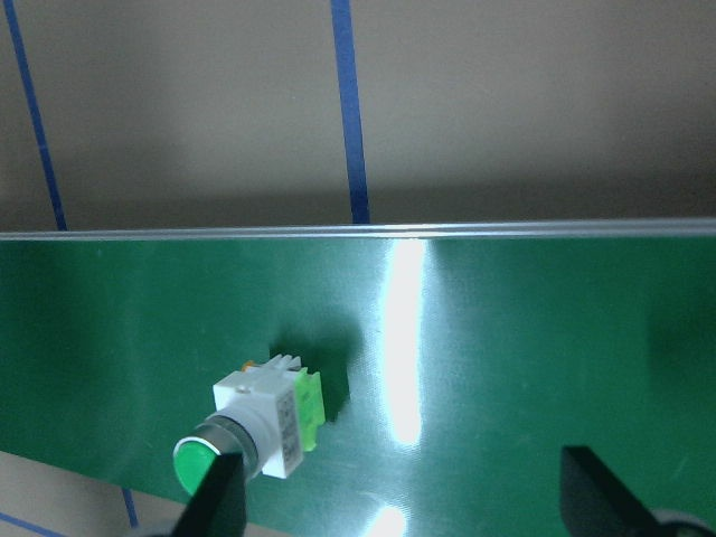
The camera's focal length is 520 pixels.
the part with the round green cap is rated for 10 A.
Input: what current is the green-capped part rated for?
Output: it's rated for 10 A.
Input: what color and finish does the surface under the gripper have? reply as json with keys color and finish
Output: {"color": "green", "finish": "glossy"}
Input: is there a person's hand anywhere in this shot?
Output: no, no hand in view
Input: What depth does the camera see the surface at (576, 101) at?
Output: 21.2 cm
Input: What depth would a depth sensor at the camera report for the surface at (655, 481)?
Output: 17.7 cm
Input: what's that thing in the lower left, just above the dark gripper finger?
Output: it looks like a push button switch with a round green cap, a metallic ring and a white body.
